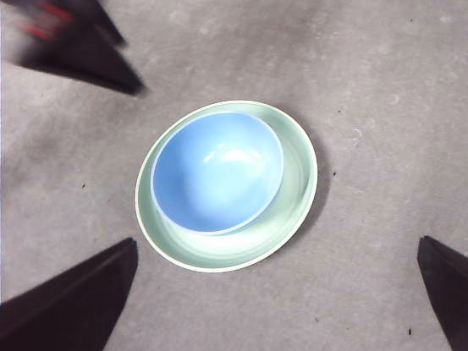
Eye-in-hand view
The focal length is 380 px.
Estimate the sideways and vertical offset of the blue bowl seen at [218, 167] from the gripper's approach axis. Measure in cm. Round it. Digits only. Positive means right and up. [-7, -10]
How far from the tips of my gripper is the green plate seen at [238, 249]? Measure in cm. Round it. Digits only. 28
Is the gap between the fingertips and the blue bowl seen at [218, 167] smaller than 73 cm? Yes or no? Yes.
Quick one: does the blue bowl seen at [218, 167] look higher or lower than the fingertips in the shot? Higher.
